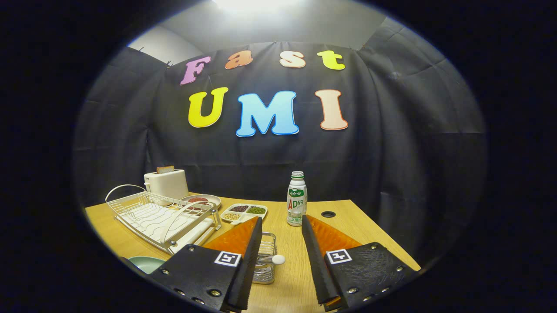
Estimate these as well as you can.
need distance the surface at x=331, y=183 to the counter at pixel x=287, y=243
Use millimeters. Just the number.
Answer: 515
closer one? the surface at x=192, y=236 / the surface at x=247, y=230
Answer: surface at x=247, y=230
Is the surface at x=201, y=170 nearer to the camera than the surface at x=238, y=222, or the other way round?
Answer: surface at x=238, y=222
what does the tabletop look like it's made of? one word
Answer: Wood
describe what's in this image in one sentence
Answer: A two-fingered gripper with black and orange fingers reaches over a table holding a bottle, a wire rack and other items, with colorful letters spelling "Fast UMI" on a black curtain behind.
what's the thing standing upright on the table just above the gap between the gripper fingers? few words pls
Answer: a white and green bottle
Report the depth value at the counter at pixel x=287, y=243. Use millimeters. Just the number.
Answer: 313
